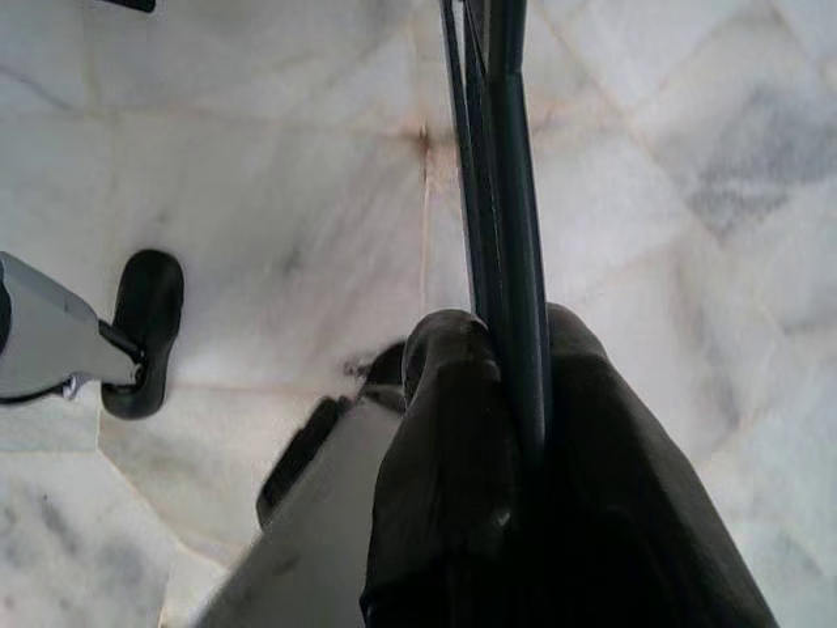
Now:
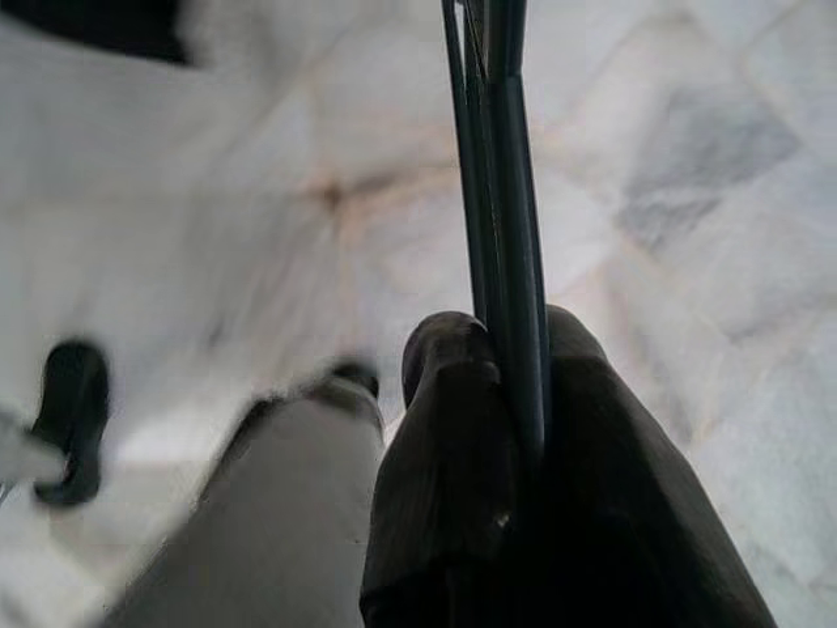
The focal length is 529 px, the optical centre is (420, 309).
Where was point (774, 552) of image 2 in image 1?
[804, 549]
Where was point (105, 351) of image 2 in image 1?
[181, 264]
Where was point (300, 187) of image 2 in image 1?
[393, 129]
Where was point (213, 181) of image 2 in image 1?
[310, 111]
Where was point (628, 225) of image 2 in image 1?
[701, 208]
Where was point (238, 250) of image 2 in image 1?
[326, 182]
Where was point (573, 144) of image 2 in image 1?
[657, 124]
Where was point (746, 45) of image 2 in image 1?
[830, 51]
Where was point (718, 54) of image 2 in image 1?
[803, 56]
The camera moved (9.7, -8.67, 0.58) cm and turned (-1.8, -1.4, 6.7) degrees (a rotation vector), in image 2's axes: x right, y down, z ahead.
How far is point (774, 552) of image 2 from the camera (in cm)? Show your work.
Match in image 1: (804, 549)
Lens distortion: small
With the camera's turn undone = (804, 549) rotated by (1.8, 1.4, -6.7) degrees = (844, 486)
Shift in x = 844 - 774 = 70 px
Pixels from centre = 844 - 420 = 424 px
Depth = (focal length * move right - pixels from centre * move ahead) / shift = (529 * 9.7 - 424 * 0.58) / 70 = (5131.3 - 245.92) / 70 = 4885.38 / 70 = 69.8 cm
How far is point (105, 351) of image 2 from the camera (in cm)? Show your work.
Match in image 1: (181, 264)
Lens distortion: small
With the camera's turn undone = (181, 264) rotated by (1.8, 1.4, -6.7) degrees = (191, 275)
Shift in x = 191 - 105 = 86 px
Pixels from centre = 191 - 420 = -229 px
Depth = (focal length * move right - pixels from centre * move ahead) / shift = (529 * 9.7 - (-229) * 0.58) / 86 = (5131.3 - (-132.82)) / 86 = 5264.12 / 86 = 61.2 cm
